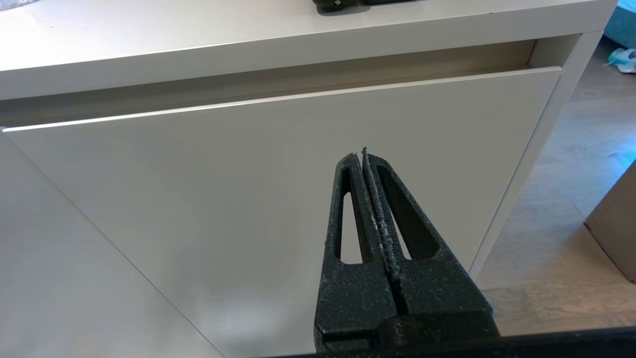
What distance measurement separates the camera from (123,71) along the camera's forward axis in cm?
23.8

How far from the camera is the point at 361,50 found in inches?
9.22

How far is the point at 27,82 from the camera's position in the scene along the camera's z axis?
0.239m

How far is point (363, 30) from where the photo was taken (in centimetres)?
22.6

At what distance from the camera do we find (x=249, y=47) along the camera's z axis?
22.7 cm
